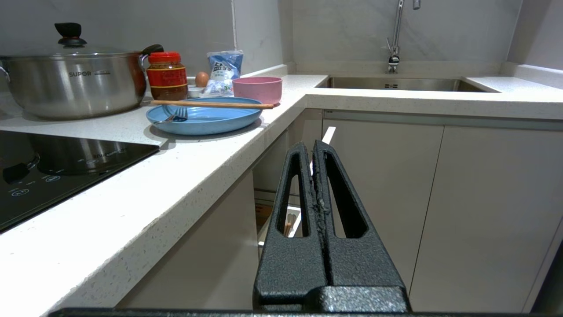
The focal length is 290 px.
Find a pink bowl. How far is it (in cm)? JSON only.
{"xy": [261, 88], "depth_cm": 59.8}
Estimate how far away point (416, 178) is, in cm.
79.9
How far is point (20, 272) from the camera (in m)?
0.186
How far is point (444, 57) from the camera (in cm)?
112.7
